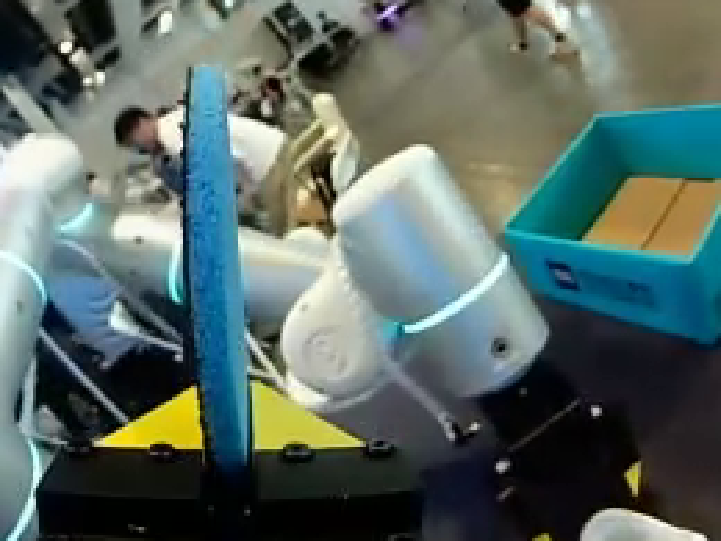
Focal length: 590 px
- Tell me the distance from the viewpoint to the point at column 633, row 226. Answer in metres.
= 0.896
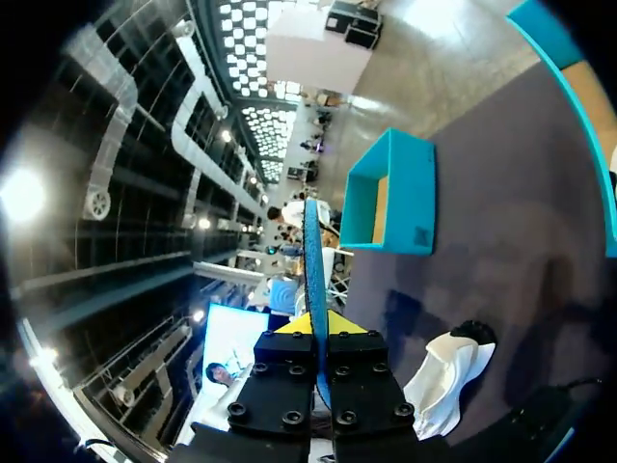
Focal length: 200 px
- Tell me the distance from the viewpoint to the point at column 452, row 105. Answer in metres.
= 1.207
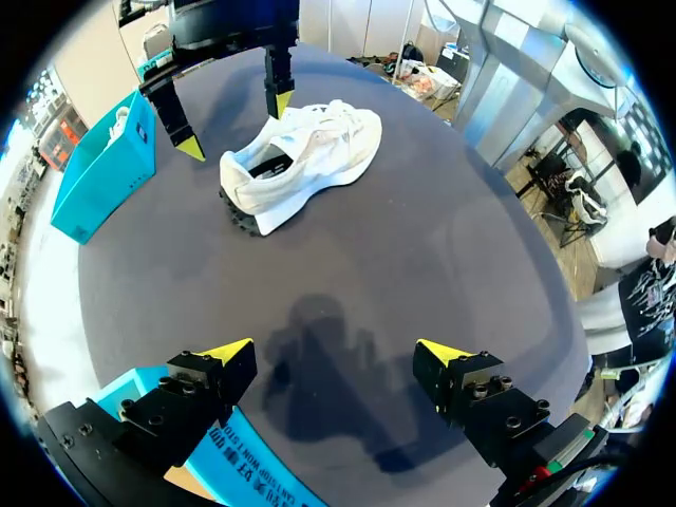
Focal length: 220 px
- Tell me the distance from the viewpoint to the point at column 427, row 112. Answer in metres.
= 0.432
